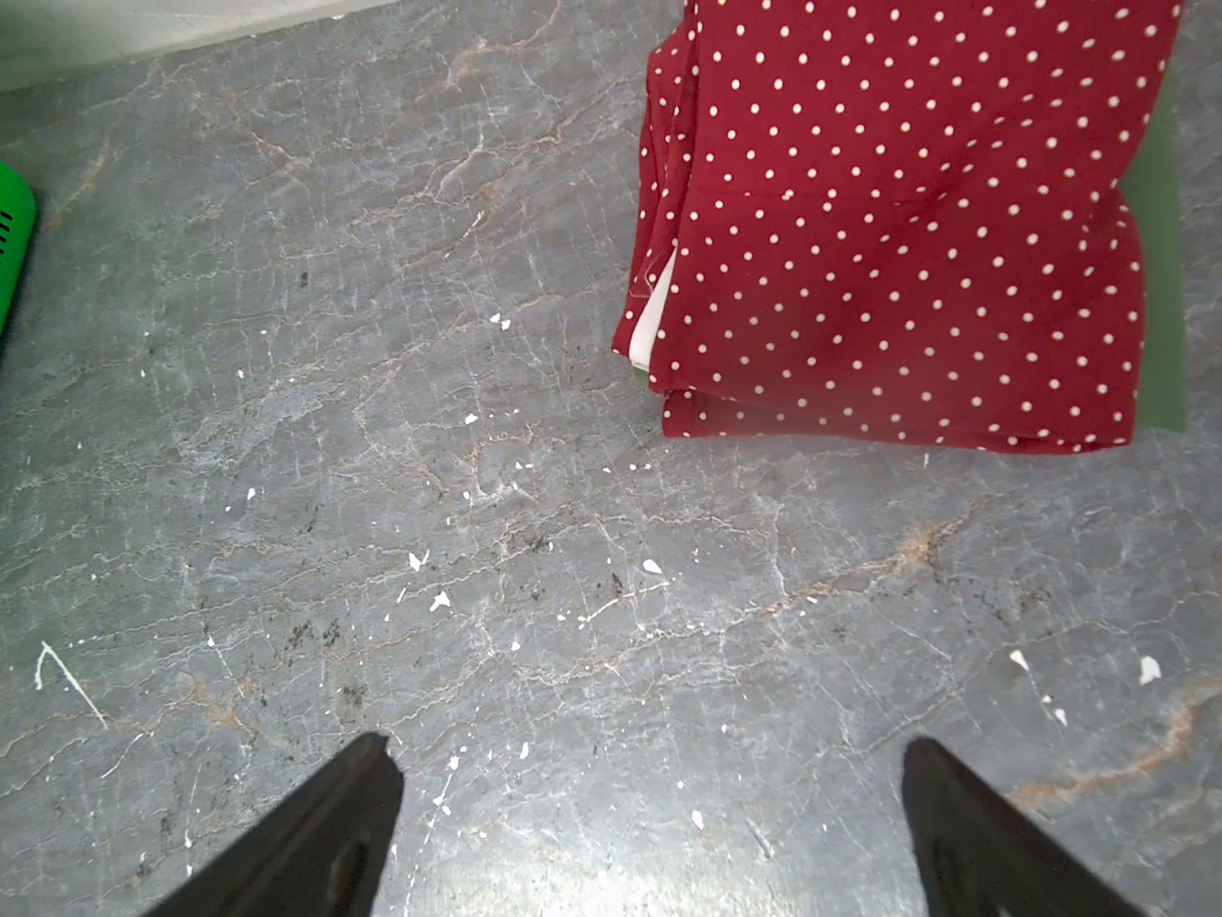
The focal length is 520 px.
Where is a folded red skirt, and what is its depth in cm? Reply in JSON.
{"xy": [902, 241], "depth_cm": 19.8}
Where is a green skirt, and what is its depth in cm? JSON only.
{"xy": [1160, 337], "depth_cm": 22.7}
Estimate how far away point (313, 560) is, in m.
0.280
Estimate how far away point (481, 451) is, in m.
0.273
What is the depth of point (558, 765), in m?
0.244
